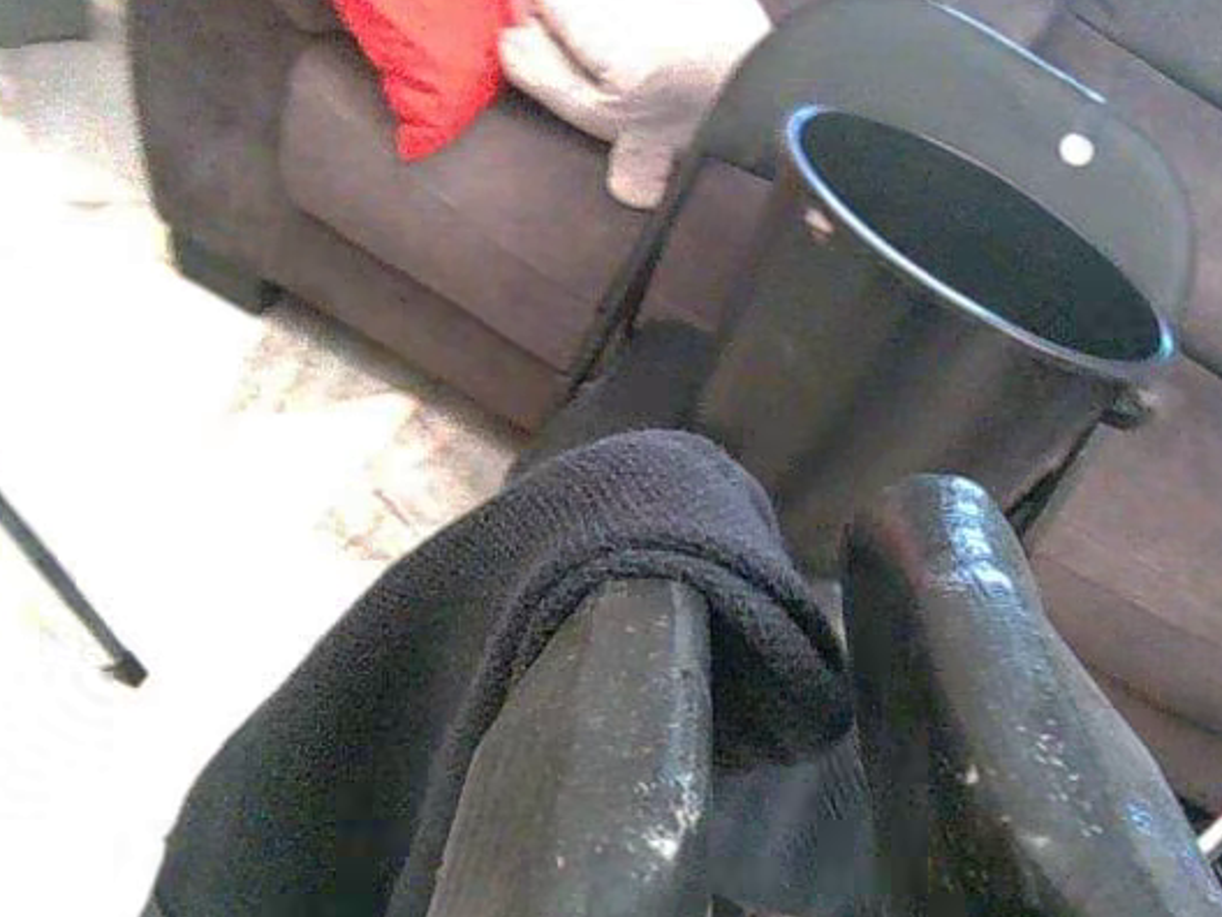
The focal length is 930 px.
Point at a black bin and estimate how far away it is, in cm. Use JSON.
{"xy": [924, 323], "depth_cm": 53.6}
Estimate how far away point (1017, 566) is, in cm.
8.0
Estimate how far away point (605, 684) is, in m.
0.063
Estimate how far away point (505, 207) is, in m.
0.938
